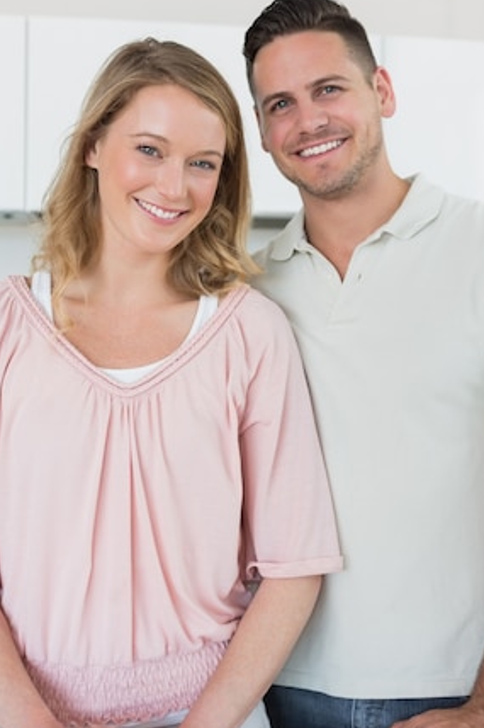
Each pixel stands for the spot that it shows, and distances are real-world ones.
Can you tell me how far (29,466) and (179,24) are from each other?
6.00 feet

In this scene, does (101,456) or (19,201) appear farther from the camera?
(19,201)

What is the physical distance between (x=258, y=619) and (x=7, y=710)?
31cm

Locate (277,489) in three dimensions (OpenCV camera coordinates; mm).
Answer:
(45, 156, 1488)

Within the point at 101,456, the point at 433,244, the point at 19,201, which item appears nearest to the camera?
the point at 101,456

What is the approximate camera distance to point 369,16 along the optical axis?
11.4 feet

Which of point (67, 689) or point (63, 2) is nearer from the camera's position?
point (67, 689)

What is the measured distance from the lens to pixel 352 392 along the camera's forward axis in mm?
1616

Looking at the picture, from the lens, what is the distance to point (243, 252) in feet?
5.53

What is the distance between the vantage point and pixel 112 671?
4.68ft

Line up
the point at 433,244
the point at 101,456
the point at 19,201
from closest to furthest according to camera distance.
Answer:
the point at 101,456, the point at 433,244, the point at 19,201

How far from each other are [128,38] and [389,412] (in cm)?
165

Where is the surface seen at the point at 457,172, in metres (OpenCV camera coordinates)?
(0.56, -0.50, 3.10)

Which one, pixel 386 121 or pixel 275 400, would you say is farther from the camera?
pixel 386 121

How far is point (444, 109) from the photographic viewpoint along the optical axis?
3.10 meters

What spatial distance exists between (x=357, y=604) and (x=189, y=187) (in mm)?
596

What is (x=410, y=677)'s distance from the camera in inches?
62.9

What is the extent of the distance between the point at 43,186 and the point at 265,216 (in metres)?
0.57

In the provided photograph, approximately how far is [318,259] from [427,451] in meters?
0.33

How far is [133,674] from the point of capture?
143 cm

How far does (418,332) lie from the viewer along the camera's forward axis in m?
1.63

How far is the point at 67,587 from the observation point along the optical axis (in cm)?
141

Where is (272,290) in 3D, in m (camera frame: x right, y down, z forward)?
(0.05, -0.11, 1.76)
